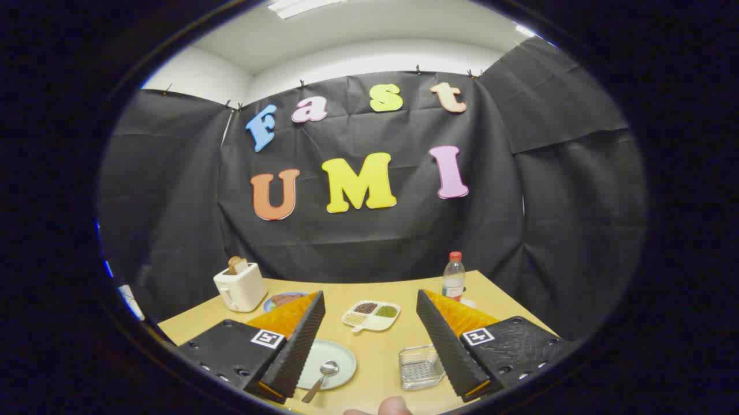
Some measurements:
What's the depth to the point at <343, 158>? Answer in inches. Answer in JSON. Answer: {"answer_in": 36.5}
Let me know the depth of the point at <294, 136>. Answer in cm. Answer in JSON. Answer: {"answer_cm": 95.4}
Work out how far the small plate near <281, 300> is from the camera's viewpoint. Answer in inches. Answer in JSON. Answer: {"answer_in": 20.5}
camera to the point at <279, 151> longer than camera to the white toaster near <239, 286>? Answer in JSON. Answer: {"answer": true}
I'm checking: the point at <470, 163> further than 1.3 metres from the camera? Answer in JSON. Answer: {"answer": false}
